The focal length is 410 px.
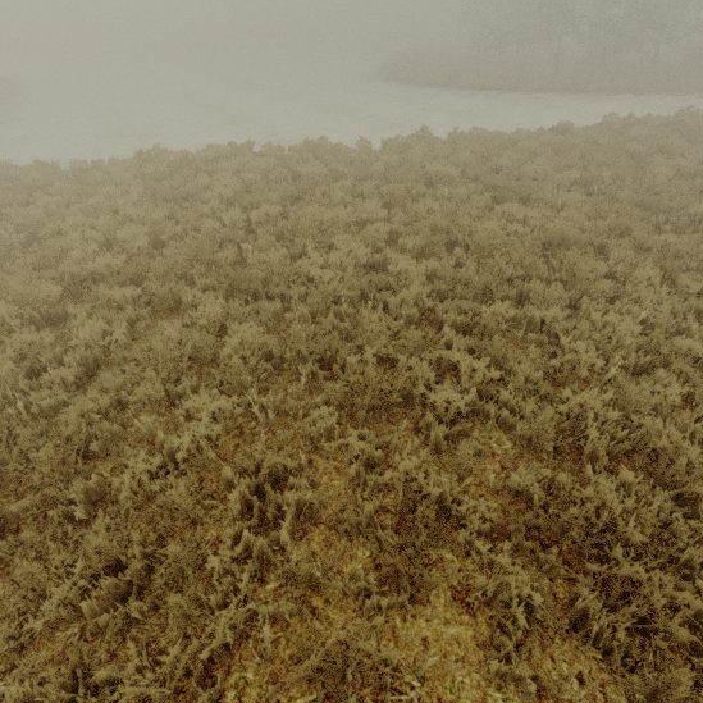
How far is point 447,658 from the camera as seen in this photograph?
3.20 m

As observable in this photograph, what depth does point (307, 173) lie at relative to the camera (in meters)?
11.7

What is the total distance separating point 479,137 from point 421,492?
559 inches

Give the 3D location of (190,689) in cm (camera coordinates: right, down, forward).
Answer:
(-115, 240, 306)

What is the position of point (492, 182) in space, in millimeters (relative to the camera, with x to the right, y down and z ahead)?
(3460, -4176, 9885)

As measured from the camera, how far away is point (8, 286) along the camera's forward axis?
6.65 m

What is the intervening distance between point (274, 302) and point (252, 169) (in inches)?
248

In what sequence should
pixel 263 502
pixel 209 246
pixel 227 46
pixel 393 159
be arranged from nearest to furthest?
pixel 263 502
pixel 209 246
pixel 393 159
pixel 227 46

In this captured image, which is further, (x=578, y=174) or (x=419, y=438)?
(x=578, y=174)

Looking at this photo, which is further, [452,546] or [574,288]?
[574,288]

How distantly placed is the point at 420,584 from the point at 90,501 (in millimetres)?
3189

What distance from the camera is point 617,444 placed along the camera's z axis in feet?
15.0

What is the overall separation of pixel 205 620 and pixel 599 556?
329cm

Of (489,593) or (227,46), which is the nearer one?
(489,593)

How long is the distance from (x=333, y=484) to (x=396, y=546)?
88 cm

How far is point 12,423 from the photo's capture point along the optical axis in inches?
185

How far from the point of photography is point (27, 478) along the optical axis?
4.00 metres

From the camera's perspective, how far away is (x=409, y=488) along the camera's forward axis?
397 cm

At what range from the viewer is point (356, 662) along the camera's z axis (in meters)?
2.98

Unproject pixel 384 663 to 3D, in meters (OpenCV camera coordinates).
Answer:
(0.24, 2.30, 3.17)

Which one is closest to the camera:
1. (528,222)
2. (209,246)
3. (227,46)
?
(209,246)

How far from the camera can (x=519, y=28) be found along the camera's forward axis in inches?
1333

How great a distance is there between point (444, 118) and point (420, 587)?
2199 centimetres
